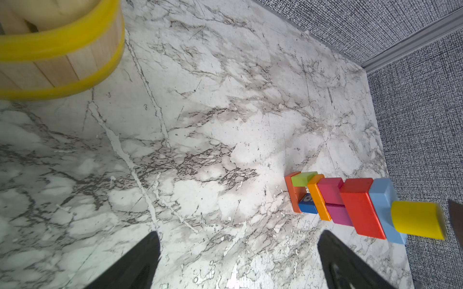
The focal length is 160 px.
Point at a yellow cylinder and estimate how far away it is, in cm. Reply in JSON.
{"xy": [417, 220], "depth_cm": 15.0}
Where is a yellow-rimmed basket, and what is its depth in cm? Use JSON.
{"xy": [63, 42], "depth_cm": 11.0}
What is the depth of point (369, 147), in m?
0.494
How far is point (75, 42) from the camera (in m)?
0.115
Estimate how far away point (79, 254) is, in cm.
13.8
